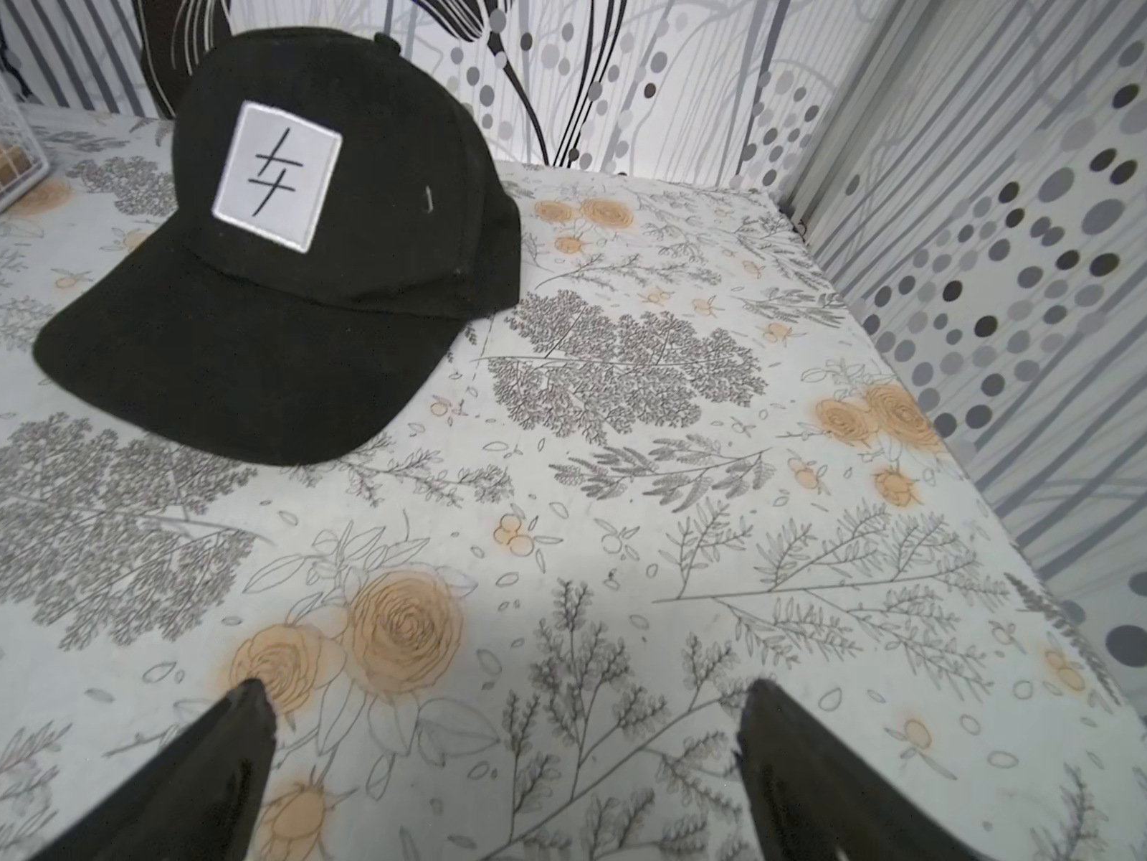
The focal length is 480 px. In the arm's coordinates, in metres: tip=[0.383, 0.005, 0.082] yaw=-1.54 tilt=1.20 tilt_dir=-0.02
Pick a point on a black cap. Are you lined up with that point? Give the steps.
Black cap: at (271, 327)
Going straight down, the gripper lands at: (480, 773)
Offset right in the picture ≈ -0.101 m
Offset up in the picture ≈ 0.147 m
Picture right, in the arm's axes = (cos(yaw), sin(yaw)) = (cos(-1.54), sin(-1.54)) = (0.031, -1.000)
Picture up, in the arm's axes = (-sin(yaw), cos(yaw)) = (1.000, 0.031)
Move = offset right · picture right + offset up · picture up = -0.101 · (0.031, -1.000) + 0.147 · (1.000, 0.031) = (0.144, 0.106) m
Goal = tip + move = (0.383, 0.005) + (0.144, 0.106) = (0.527, 0.111) m
Length of the move = √(0.144² + 0.106²) = 0.179 m
Lined up (within 0.02 m)? 0.179 ≥ 0.02, so no
